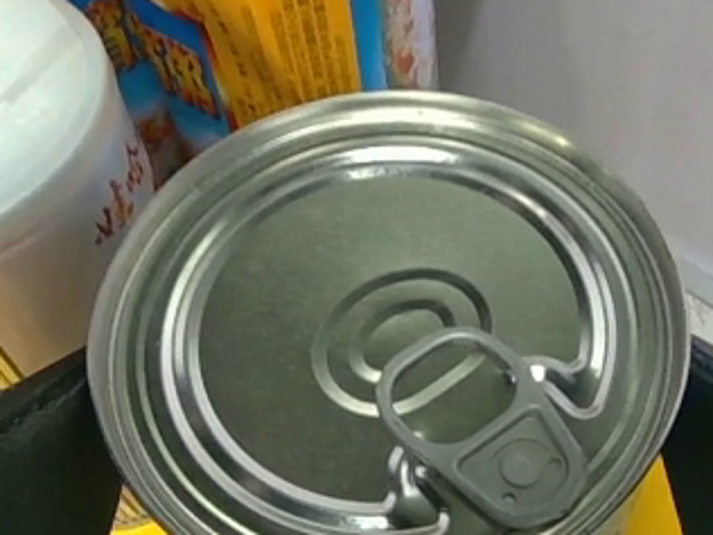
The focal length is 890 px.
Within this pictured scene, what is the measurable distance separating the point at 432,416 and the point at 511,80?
23.99 inches

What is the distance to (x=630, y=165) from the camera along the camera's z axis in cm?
64.9

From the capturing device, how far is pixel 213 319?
0.392ft

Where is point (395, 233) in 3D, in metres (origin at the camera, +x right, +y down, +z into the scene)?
(0.006, -0.005, 0.125)

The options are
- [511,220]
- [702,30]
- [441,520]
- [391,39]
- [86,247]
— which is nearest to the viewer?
[441,520]

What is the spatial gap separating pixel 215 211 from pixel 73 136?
0.108 feet

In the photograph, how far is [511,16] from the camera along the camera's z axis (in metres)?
0.636

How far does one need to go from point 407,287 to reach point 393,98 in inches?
1.31

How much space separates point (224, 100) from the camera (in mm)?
201

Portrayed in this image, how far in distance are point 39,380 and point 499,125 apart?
7.4 centimetres

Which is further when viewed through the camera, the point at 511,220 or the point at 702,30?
the point at 702,30

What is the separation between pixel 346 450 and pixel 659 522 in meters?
0.137

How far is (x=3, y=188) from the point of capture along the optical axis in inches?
5.52

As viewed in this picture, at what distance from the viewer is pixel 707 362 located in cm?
12.3

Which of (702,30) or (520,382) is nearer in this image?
(520,382)

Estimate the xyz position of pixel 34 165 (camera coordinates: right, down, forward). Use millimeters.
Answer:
(-51, -16, 142)

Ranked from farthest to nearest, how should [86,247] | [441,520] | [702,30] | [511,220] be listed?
[702,30], [86,247], [511,220], [441,520]

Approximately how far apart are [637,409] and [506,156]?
0.043m

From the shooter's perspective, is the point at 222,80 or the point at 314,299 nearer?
the point at 314,299

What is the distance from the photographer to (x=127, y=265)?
12.5cm

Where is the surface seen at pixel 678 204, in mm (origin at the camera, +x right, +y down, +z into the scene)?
(238, -47, 641)

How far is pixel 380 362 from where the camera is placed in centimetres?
11.5

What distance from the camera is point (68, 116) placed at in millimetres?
147
